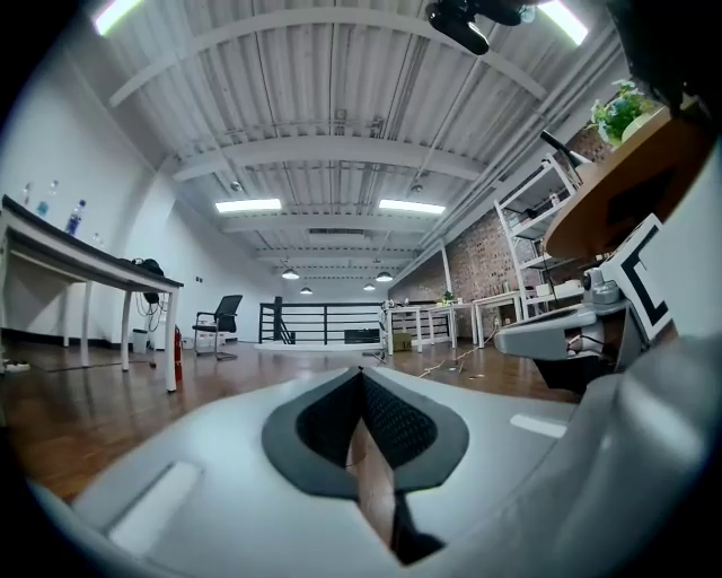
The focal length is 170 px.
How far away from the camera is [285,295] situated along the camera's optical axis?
681.3cm

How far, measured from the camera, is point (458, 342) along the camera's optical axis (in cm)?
310.3

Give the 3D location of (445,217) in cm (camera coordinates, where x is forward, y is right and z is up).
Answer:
(335.7, 186.3, 149.5)

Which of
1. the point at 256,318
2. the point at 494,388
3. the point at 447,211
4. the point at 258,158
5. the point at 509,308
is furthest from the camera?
the point at 256,318

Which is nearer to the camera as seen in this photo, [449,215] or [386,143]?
[386,143]

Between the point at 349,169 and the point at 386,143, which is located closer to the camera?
the point at 386,143

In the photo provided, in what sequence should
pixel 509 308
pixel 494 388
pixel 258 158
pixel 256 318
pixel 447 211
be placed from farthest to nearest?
pixel 256 318
pixel 447 211
pixel 509 308
pixel 258 158
pixel 494 388

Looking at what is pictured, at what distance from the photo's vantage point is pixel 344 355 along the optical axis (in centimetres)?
276.1

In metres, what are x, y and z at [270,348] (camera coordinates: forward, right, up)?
(3.173, -1.856, -1.302)

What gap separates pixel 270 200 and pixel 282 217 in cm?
133.1

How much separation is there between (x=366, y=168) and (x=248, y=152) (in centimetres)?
184.7

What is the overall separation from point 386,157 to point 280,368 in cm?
303.8

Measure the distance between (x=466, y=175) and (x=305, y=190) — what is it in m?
2.89

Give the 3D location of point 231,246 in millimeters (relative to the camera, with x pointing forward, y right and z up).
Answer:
(3905, -3450, 1048)

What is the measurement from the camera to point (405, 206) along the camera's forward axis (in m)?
2.68

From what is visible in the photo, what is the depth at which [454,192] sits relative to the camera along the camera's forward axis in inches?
118.93

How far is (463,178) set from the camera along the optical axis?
2625 millimetres

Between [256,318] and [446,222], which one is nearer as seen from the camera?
[446,222]

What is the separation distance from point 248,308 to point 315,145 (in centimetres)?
493.3

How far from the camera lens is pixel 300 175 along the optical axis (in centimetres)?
261.8

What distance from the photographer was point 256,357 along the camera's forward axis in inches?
89.23

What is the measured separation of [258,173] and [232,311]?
7.716 ft

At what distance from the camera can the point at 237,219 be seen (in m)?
3.43
